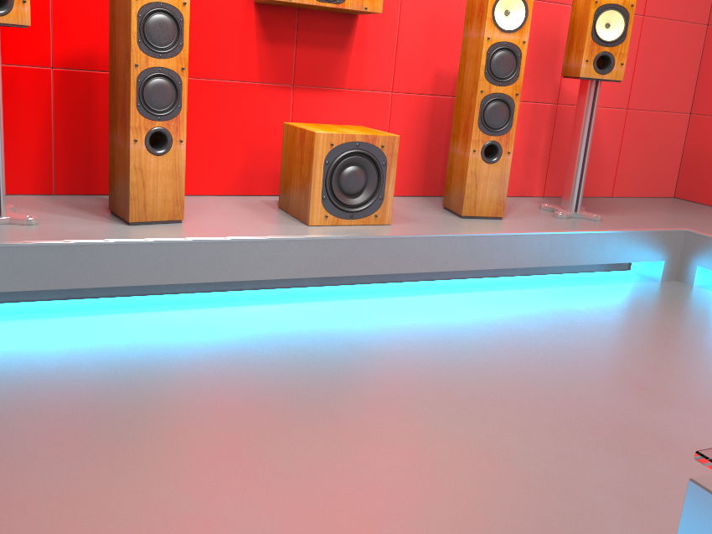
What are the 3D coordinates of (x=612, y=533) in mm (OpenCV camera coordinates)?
(513, 532, 1495)

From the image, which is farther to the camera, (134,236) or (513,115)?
(513,115)

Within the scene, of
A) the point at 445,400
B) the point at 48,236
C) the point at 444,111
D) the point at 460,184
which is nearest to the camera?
the point at 445,400

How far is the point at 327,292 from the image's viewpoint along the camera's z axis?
9.49 feet

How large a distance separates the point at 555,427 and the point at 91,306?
1.55m

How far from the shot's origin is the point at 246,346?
7.48 ft

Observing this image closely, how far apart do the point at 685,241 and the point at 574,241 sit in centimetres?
67

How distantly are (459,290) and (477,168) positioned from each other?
55 centimetres

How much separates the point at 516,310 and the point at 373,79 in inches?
51.6

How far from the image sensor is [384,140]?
2.88m

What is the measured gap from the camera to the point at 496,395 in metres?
2.09

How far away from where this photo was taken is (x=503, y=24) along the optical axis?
3.08 m

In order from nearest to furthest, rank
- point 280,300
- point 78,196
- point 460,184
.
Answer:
point 280,300, point 78,196, point 460,184

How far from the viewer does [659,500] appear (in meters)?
1.63

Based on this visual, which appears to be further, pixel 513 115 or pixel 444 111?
pixel 444 111

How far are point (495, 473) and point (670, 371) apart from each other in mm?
996

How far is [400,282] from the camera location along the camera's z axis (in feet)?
10.2

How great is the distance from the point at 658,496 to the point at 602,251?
1.80 m

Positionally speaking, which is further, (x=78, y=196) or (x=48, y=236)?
(x=78, y=196)

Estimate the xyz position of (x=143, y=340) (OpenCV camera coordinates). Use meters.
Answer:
(-0.65, 0.22, 2.25)

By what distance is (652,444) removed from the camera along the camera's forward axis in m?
1.89

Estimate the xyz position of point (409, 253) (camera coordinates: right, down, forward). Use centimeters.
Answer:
(20, -5, 286)

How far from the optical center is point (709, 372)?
241 cm
